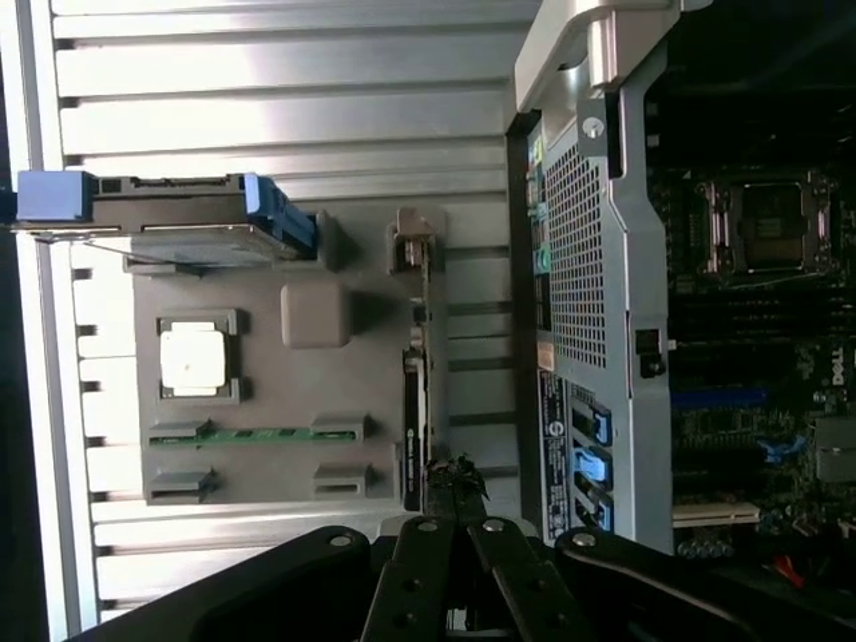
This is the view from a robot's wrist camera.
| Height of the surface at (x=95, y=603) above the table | 0 millimetres. |
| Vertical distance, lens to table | 375 millimetres. |
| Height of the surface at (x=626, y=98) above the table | 152 millimetres. |
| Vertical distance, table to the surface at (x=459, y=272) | 0 millimetres. |
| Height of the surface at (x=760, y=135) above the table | 18 millimetres. |
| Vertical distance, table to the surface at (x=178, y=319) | 19 millimetres. |
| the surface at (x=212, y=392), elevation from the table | 19 millimetres. |
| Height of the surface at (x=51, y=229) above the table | 155 millimetres. |
